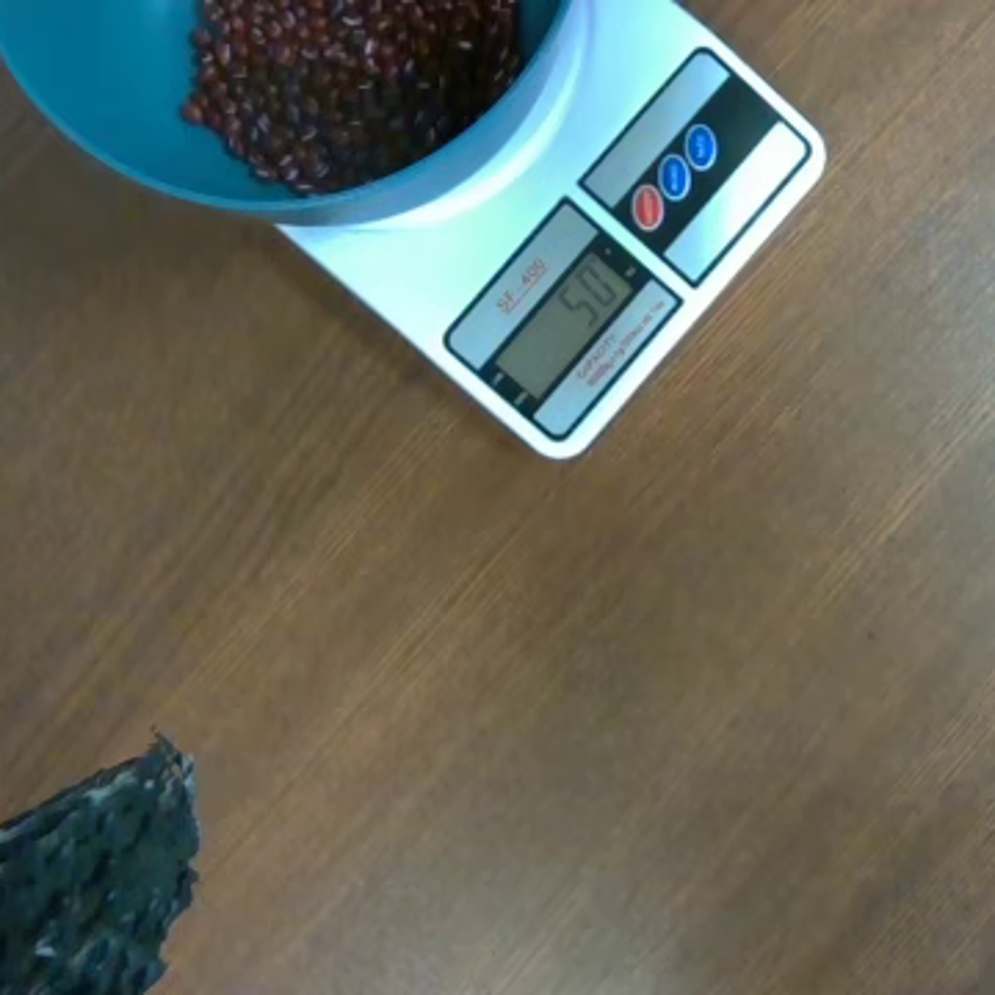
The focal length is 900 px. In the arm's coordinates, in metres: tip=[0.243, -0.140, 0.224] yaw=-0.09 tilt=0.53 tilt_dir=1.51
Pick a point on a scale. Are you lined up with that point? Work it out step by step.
Scale: at (548, 277)
Spot straight below the gripper: (636, 637)
Offset right in the image ~ -0.032 m
Offset up in the image ~ 0.127 m
Image right, in the arm's axes = (cos(yaw), sin(yaw)) = (cos(-0.09), sin(-0.09)) = (0.996, -0.090)
Image up, in the arm's axes = (-sin(yaw), cos(yaw)) = (0.090, 0.996)
Move = offset right * image right + offset up * image up = -0.032 * (0.996, -0.090) + 0.127 * (0.090, 0.996) = (-0.020, 0.129) m
Goal = tip + move = (0.243, -0.140) + (-0.020, 0.129) = (0.223, -0.011) m
Distance to move = sqrt((-0.020)**2 + 0.129**2) = 0.131 m
Lined up (within 0.02 m)? 0.131 >= 0.02, so no
